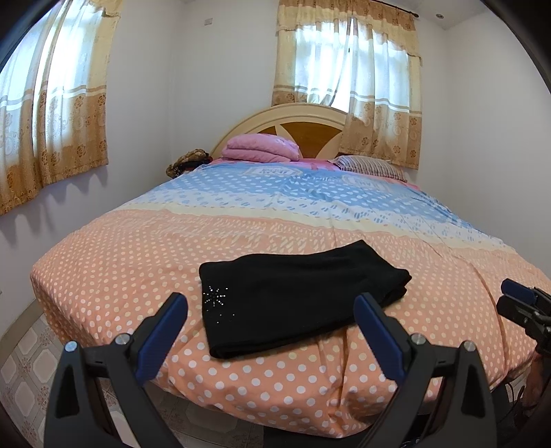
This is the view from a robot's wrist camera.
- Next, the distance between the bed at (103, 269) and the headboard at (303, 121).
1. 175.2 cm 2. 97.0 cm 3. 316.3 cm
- 1.
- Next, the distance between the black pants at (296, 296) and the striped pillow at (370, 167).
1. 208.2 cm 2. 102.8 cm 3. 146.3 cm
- 3.
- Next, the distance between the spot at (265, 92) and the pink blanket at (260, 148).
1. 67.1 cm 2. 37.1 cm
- 1.
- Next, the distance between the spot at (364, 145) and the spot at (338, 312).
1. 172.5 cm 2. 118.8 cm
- 1.
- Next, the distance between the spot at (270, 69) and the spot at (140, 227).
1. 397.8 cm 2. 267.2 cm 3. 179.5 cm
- 3.
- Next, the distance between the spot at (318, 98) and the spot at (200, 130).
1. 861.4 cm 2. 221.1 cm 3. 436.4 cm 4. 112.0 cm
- 4.
